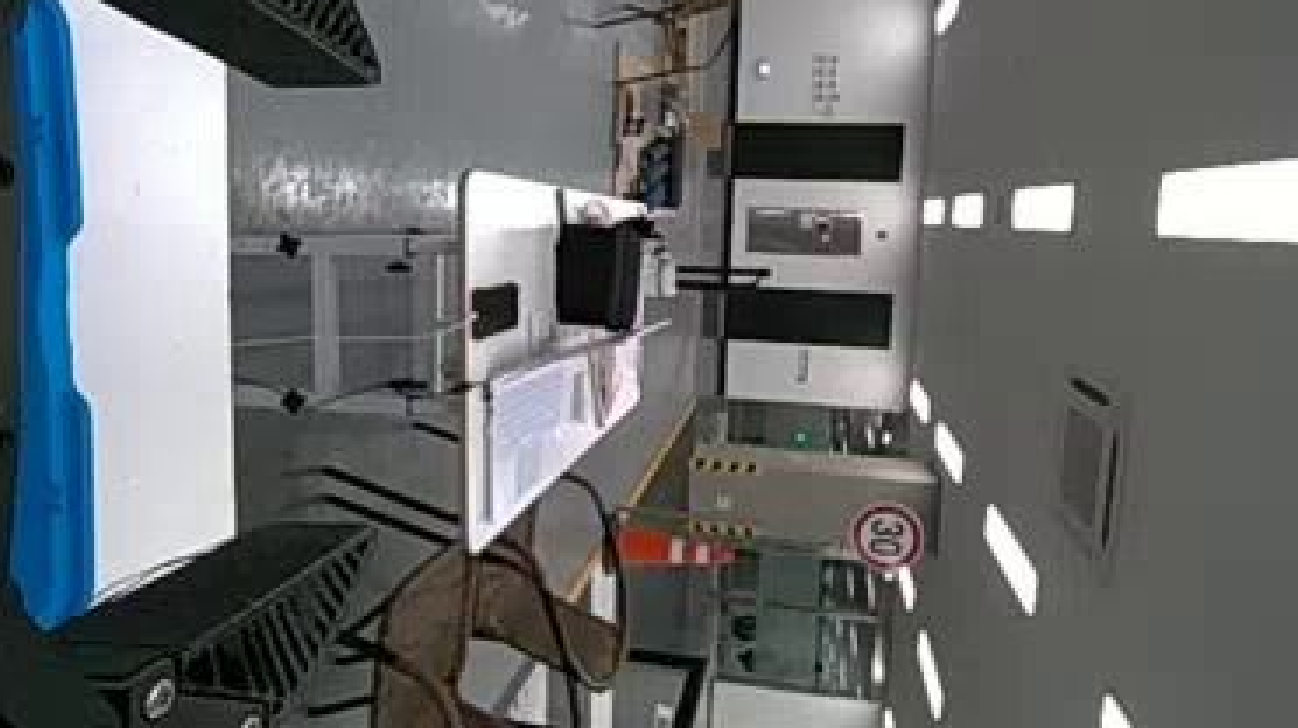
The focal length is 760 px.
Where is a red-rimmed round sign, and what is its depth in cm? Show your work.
Pixel: (886, 530)
Endpoints: (851, 539), (921, 539)
Apparent span = 921 - 851 = 70 px
Real span ≈ 43.7 cm
Depth = focal length · real span / apparent span = 760 · 43.7 / 70 = 474.5 cm
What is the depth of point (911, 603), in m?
8.58
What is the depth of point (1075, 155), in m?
4.49
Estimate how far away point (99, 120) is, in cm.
46.0
